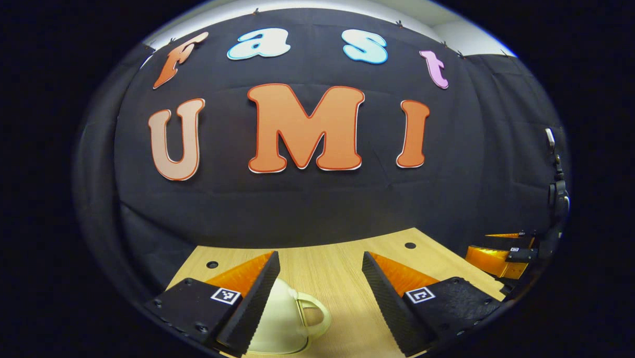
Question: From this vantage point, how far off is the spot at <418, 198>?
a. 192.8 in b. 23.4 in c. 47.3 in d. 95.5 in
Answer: b. 23.4 in

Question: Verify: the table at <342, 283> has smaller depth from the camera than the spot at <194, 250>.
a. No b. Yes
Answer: b. Yes

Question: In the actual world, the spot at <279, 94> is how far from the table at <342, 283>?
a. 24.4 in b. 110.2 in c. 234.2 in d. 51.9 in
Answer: a. 24.4 in

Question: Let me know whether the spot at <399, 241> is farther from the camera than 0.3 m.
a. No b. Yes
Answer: b. Yes

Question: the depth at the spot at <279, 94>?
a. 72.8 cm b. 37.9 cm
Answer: b. 37.9 cm

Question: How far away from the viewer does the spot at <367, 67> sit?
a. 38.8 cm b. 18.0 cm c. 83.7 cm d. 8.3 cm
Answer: a. 38.8 cm

